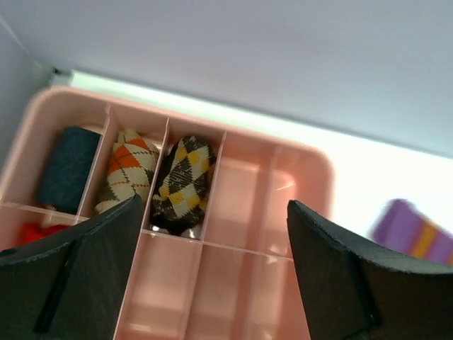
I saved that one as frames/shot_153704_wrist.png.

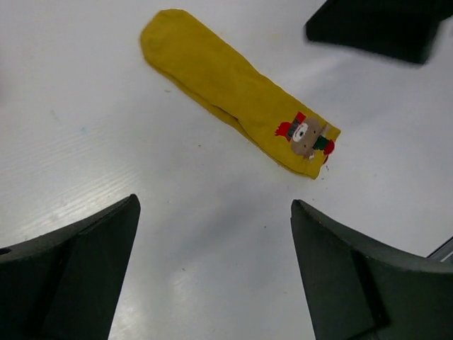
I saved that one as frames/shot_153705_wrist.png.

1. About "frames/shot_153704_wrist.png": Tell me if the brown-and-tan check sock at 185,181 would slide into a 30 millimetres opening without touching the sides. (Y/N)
N
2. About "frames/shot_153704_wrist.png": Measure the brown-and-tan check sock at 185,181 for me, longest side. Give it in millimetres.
109
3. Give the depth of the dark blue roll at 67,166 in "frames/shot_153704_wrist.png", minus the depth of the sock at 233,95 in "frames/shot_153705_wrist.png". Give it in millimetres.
-56
